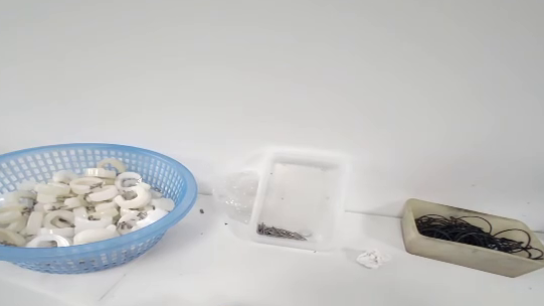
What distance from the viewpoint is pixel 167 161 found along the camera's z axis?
446mm

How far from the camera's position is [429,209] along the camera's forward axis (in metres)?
0.52

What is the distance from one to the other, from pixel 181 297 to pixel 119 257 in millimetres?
90

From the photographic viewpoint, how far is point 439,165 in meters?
1.05

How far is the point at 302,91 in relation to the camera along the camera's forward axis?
1.23 meters

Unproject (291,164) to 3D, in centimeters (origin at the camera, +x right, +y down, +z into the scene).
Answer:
(2.9, 2.4, 49.5)

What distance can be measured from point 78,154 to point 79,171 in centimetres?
3.3

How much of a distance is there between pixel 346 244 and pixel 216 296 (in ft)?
0.73

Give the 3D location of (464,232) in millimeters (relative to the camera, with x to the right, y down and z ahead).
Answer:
(284, 156, 486)

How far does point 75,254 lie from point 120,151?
0.24 metres

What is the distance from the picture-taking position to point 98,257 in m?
0.29

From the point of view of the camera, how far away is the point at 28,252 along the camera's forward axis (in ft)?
0.80

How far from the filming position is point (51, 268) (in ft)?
0.93

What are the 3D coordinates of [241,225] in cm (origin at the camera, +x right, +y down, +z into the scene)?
(-4.6, 14.3, 45.7)

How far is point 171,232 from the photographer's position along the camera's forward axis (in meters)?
0.41

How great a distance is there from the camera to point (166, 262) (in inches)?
14.12
